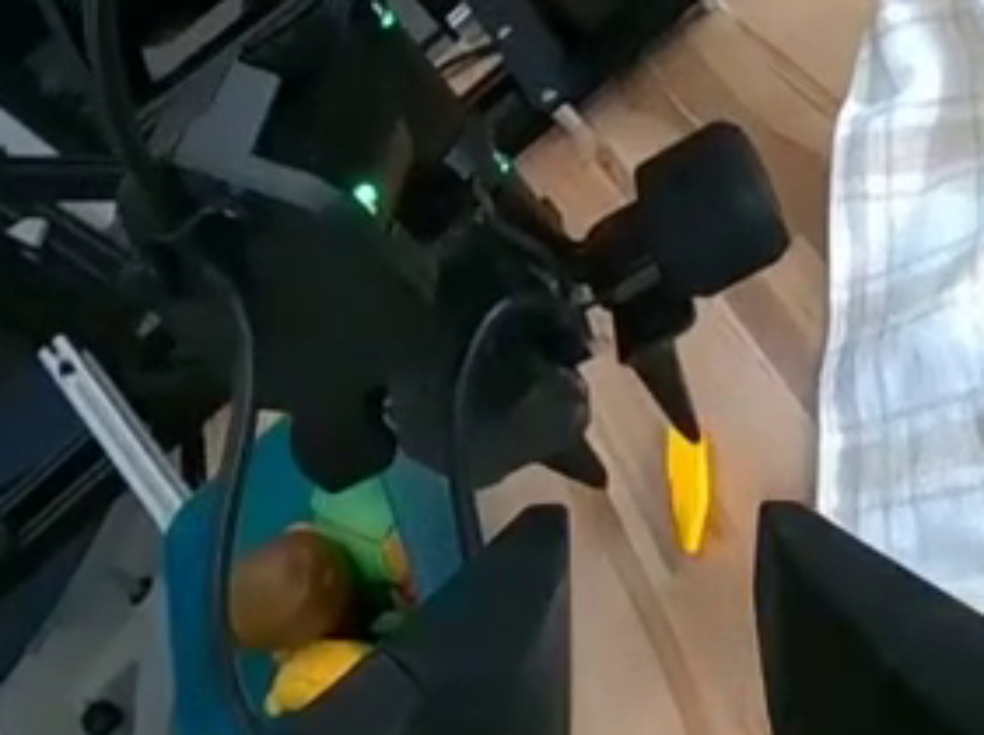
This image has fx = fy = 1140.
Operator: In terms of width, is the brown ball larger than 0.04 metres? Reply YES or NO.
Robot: YES
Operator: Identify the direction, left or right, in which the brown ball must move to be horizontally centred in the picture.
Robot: right
